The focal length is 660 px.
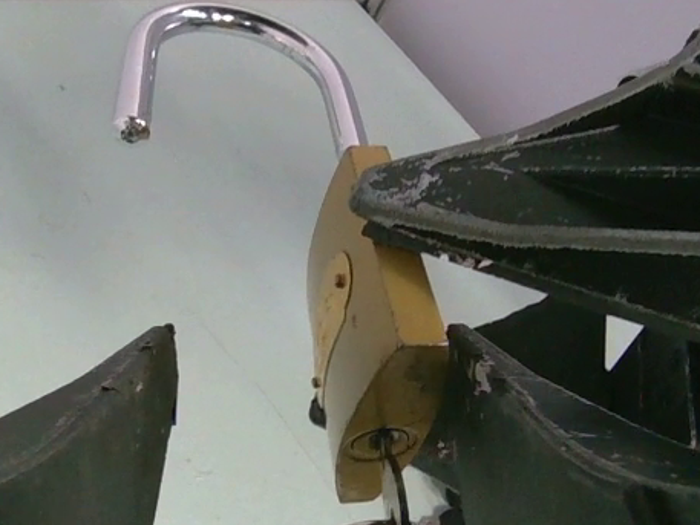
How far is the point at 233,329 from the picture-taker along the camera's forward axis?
46.1cm

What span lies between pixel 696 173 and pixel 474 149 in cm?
4.0

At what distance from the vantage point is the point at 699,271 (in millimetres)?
107

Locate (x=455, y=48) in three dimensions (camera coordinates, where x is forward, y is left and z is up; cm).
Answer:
(83.6, -13.1, 27.0)

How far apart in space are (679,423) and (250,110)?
53.6cm

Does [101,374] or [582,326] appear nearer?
[101,374]

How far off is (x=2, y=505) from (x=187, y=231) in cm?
44.4

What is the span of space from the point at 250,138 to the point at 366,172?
1.620ft

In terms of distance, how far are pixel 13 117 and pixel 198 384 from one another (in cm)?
25.9

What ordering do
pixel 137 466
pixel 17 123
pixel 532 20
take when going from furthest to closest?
1. pixel 532 20
2. pixel 17 123
3. pixel 137 466

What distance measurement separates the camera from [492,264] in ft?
0.382

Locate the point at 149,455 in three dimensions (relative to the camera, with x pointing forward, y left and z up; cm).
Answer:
(12.4, 3.8, -3.7)

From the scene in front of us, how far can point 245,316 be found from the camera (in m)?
0.473

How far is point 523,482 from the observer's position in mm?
95

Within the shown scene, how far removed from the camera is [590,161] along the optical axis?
131mm

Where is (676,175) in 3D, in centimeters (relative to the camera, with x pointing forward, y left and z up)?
(12.3, -5.9, 1.6)

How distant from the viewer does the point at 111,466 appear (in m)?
0.101

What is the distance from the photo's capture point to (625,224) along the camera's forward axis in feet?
0.402

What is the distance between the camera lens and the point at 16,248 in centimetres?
42.3

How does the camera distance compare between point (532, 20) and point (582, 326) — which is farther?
point (532, 20)

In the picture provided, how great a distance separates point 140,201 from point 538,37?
0.502 meters

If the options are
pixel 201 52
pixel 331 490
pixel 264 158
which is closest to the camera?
pixel 331 490
